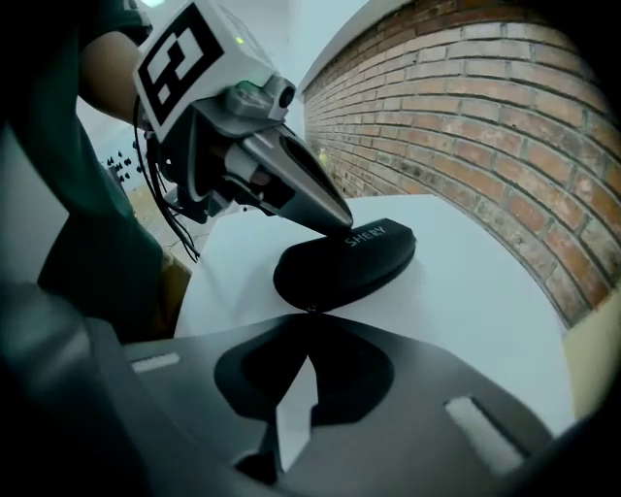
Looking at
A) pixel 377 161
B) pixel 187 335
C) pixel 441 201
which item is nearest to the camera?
pixel 187 335

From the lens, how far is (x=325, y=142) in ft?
4.038

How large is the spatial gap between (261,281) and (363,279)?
0.371 feet

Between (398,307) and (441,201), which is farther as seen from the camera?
(441,201)

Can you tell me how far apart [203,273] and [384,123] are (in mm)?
798

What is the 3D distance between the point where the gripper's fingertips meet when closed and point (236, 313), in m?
0.076

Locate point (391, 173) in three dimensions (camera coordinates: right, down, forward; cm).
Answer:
(34.9, -29.8, 54.9)

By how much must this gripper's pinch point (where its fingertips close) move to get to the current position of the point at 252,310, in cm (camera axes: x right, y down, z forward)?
(-5.2, 1.6, 3.1)

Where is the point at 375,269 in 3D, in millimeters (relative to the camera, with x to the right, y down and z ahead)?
(56, 23, 117)

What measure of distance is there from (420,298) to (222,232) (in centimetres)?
30.8

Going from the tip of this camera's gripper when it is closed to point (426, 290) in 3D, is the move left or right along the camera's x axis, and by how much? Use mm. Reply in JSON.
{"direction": "right", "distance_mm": 149}

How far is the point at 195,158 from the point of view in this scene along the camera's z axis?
0.070 metres

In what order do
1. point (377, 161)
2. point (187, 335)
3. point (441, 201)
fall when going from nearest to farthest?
point (187, 335)
point (441, 201)
point (377, 161)

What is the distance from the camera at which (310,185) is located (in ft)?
0.302

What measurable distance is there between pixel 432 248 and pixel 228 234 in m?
0.342

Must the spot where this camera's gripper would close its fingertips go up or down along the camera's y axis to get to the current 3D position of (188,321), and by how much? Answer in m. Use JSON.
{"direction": "down", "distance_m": 0.033}

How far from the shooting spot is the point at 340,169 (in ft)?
3.450

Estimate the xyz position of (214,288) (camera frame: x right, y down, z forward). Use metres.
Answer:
(-0.113, 0.055, 0.153)

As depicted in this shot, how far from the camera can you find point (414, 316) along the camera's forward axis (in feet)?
0.414

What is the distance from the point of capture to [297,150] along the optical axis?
0.121m

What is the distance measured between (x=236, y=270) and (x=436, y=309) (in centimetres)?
24.6

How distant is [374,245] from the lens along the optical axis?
4.79 inches

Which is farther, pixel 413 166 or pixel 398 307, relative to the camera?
pixel 413 166

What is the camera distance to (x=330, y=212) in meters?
0.103

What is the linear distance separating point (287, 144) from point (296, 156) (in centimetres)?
1.7

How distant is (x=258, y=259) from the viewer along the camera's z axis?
0.618ft

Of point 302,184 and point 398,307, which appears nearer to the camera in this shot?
point 302,184
